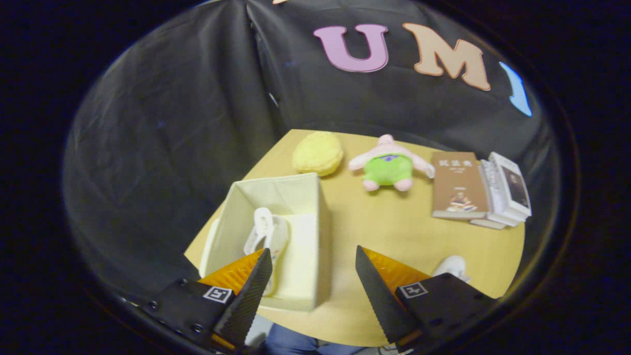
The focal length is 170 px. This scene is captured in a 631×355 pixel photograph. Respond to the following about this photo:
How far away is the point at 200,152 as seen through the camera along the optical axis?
24.17 inches

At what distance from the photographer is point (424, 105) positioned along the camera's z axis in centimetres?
55.1

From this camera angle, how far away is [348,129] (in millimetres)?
875

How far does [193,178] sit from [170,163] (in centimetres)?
13.9

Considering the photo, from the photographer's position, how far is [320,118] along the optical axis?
89.7 centimetres

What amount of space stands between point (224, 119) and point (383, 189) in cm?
75.2

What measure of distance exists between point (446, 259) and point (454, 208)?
144 mm

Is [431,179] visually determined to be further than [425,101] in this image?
No

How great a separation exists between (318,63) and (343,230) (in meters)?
0.83

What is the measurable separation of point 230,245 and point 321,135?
46.2cm

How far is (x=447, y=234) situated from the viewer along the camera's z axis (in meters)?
0.31

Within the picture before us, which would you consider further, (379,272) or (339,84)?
(339,84)

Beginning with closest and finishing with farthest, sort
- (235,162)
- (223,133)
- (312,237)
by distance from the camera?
1. (312,237)
2. (223,133)
3. (235,162)

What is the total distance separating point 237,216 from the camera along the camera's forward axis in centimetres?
34.9

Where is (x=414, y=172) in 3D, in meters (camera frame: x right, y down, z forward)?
(0.315, -0.022, 0.478)

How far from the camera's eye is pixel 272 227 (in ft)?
1.10

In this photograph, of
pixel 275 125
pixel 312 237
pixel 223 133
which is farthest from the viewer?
pixel 275 125

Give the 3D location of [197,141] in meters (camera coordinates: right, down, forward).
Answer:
(-0.515, -0.192, 0.600)

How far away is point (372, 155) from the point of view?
1.460 ft

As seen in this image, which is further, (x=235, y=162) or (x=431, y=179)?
(x=235, y=162)

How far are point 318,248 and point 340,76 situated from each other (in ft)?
2.64

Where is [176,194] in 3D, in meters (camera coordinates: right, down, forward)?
(-0.569, 0.071, 0.515)

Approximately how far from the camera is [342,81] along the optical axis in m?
0.68
